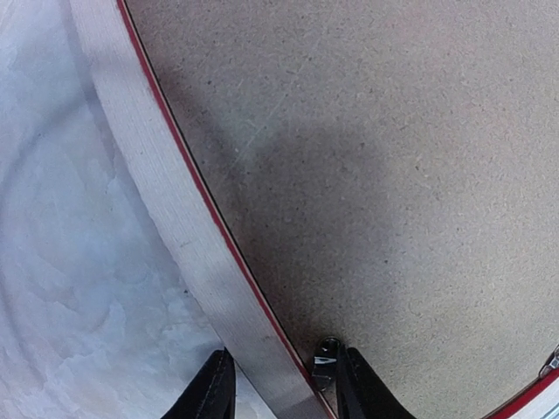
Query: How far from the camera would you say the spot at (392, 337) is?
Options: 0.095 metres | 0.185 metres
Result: 0.095 metres
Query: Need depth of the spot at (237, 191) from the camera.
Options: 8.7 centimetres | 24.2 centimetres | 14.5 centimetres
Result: 8.7 centimetres
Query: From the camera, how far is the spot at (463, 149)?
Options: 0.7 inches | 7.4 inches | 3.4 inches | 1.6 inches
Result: 3.4 inches
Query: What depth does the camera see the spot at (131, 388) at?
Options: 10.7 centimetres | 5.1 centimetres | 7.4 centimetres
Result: 10.7 centimetres
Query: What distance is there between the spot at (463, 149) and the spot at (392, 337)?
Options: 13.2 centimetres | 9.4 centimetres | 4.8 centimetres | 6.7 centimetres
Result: 6.7 centimetres
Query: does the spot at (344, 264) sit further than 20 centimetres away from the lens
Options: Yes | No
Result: No
